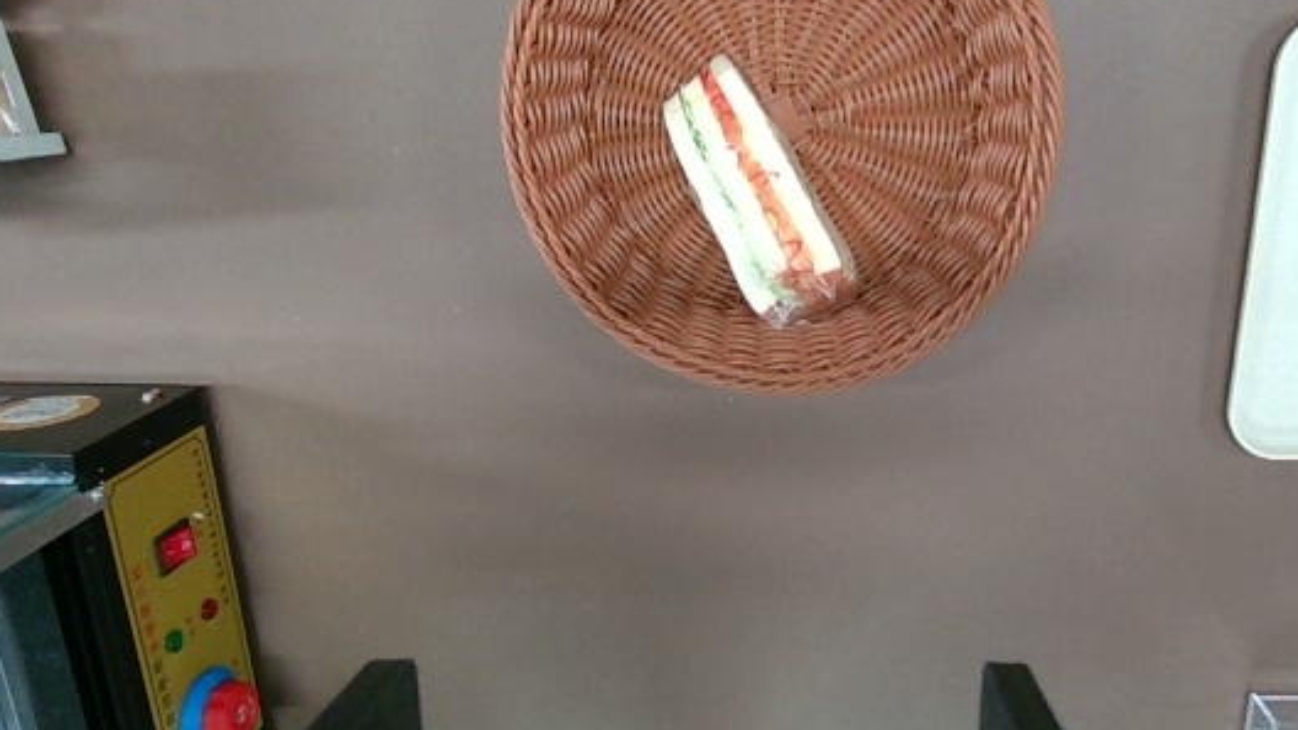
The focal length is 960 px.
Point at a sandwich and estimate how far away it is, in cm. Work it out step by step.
Location: (755, 192)
Opposite edges: (707, 219), (796, 168)
Size in the image = sqrt((796 - 707)^2 + (219 - 168)^2) = 103 px
Real size ≈ 5.1 cm
Distance = focal length * real size / size in the image = 960 * 5.1 / 103 = 47.5 cm
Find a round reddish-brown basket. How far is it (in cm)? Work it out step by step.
Location: (576, 40)
Opposite edges: (500, 104), (1060, 104)
Size in the image = 1060 - 500 = 560 px
Real size ≈ 29.2 cm
Distance = focal length * real size / size in the image = 960 * 29.2 / 560 = 50.1 cm
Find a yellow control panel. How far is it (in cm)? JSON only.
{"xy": [131, 554], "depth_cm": 53.7}
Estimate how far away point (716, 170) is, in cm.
48.8
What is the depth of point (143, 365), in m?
0.611
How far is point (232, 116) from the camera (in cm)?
56.0
